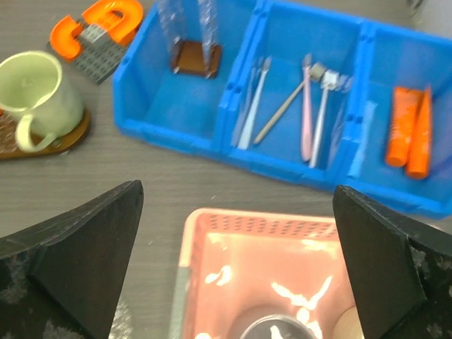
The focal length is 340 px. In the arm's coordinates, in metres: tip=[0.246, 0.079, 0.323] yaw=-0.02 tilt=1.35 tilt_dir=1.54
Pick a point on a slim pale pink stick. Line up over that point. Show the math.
Slim pale pink stick: pixel (307, 143)
Where the gripper would land: (234, 277)
Error right in the picture ≈ 0.106 m
Error up in the picture ≈ 0.188 m
Picture right, in the arm's axes = (cos(yaw), sin(yaw)) = (cos(-0.02), sin(-0.02)) = (1.000, -0.020)
Picture up, in the arm's axes = (-sin(yaw), cos(yaw)) = (0.020, 1.000)
Move = error right × picture right + error up × picture up = 0.106 × (1.000, -0.020) + 0.188 × (0.020, 1.000) = (0.110, 0.186) m
New position = tip + move = (0.246, 0.079) + (0.110, 0.186) = (0.356, 0.265) m
Length of the move = √(0.110² + 0.186²) = 0.216 m
Lined up to begin with (within 0.02 m)? 0.216 ≥ 0.02, so no
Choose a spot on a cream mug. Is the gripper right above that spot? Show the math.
Cream mug: pixel (30, 91)
Where the gripper would land: (234, 277)
Error right in the picture ≈ -0.287 m
Error up in the picture ≈ 0.235 m
Picture right, in the arm's axes = (cos(yaw), sin(yaw)) = (cos(-0.02), sin(-0.02)) = (1.000, -0.020)
Picture up, in the arm's axes = (-sin(yaw), cos(yaw)) = (0.020, 1.000)
Move = error right × picture right + error up × picture up = -0.287 × (1.000, -0.020) + 0.235 × (0.020, 1.000) = (-0.282, 0.241) m
New position = tip + move = (0.246, 0.079) + (-0.282, 0.241) = (-0.036, 0.320) m
Length of the move = √((-0.282)² + 0.241²) = 0.371 m
Lined up (within 0.02 m)? 0.371 ≥ 0.02, so no
